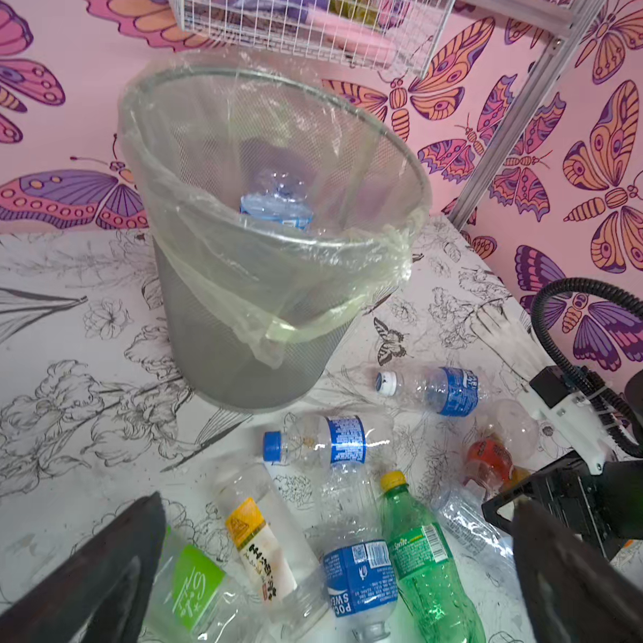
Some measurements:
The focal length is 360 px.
A vertical line sweeps across the photo from left to right. Which does it reach last, the green bottle located at (440,606) or the white-lidded bottle located at (279,561)?
Answer: The green bottle.
If the white-lidded bottle located at (279,561) stays put and the green bottle located at (440,606) is nudged sideways toward it, is the green bottle located at (440,606) nudged right or left?
Answer: Left.
